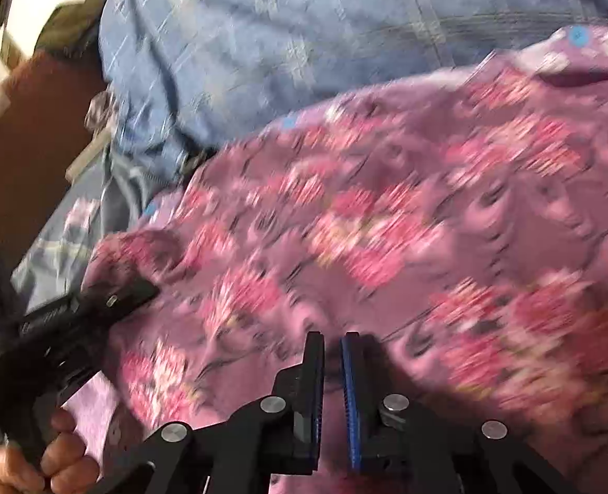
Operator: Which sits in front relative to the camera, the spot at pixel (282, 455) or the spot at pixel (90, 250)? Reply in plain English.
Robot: The spot at pixel (282, 455) is nearer the lens.
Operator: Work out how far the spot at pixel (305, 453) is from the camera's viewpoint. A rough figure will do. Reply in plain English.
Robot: 0.07 m or so.
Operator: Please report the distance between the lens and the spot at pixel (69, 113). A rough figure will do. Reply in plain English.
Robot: The camera is 0.56 m from the spot at pixel (69, 113).
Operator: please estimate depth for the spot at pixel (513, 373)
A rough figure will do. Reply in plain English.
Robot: The camera is 0.08 m from the spot at pixel (513, 373).
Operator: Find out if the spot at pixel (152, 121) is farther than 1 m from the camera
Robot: no
